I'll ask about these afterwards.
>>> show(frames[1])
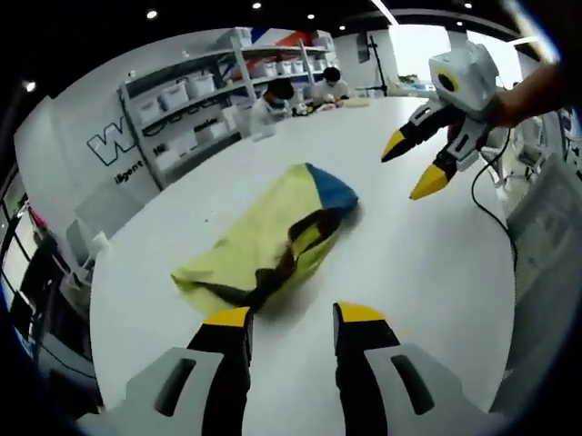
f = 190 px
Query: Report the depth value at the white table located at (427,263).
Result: around 0.194m
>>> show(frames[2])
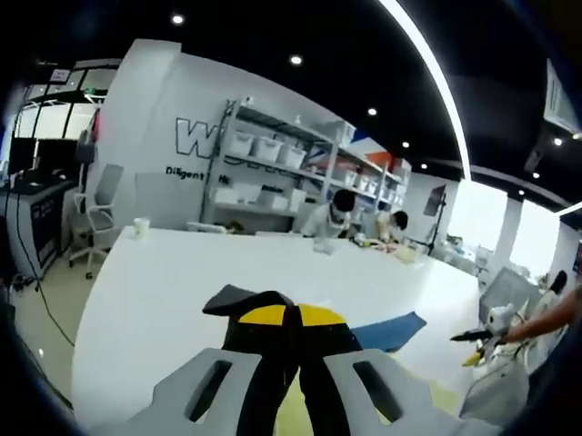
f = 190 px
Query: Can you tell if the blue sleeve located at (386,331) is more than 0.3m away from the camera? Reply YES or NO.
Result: YES
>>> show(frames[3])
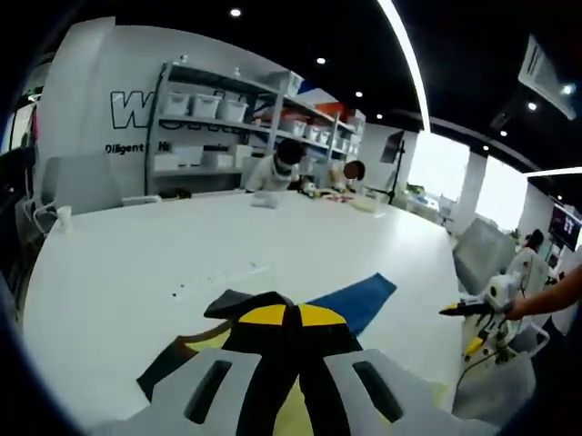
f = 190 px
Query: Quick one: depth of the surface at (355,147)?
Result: around 4.502m
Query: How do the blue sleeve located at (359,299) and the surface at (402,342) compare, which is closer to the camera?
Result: the surface at (402,342)
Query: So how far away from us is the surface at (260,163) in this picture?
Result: around 1.590m
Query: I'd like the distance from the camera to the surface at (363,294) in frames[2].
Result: around 0.681m
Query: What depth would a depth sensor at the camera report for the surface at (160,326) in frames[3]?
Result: around 0.237m
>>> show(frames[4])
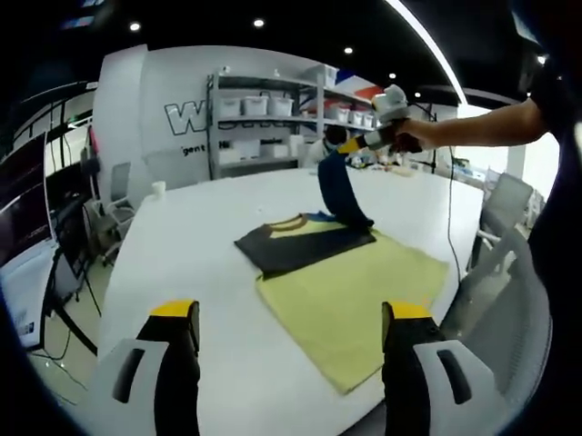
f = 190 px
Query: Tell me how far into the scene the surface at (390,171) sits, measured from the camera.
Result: around 1.452m
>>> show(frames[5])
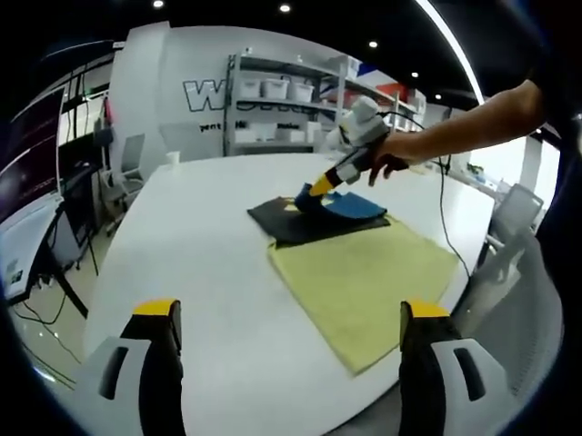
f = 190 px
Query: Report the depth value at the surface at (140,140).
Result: around 1.377m
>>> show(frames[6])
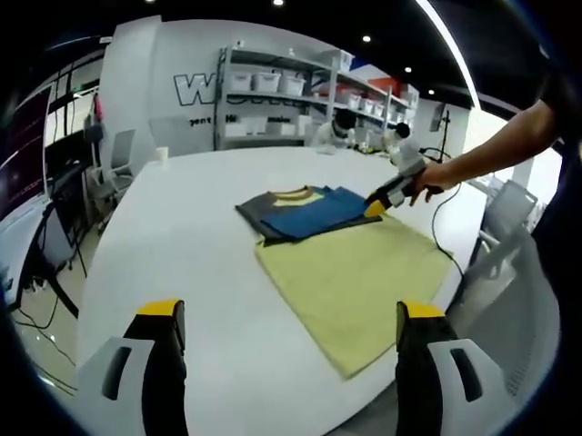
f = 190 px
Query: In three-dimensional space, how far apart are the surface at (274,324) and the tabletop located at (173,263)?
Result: around 0.183m
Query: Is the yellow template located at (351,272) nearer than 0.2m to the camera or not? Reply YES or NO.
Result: NO
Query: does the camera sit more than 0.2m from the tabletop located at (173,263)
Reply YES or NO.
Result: YES
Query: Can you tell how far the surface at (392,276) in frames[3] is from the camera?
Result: around 0.549m
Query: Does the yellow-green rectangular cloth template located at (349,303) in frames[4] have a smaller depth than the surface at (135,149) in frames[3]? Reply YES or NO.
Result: YES
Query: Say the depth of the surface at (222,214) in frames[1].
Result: around 0.422m
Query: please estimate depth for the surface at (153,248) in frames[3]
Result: around 0.433m
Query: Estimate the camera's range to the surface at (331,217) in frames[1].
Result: around 0.266m
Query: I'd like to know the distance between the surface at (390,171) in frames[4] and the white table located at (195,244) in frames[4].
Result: around 1.534m
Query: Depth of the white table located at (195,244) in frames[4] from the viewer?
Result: around 0.434m
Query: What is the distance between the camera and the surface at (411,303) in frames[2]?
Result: around 0.647m
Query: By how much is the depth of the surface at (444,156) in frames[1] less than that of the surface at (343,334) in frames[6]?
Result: 0.033m
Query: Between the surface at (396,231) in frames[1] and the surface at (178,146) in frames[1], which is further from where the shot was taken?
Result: the surface at (178,146) in frames[1]
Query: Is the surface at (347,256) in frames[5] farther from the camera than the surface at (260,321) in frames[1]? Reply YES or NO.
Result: YES
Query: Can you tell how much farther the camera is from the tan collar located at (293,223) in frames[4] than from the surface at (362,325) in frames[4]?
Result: around 0.306m
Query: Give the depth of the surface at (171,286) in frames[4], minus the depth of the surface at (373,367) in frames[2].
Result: 0.248m
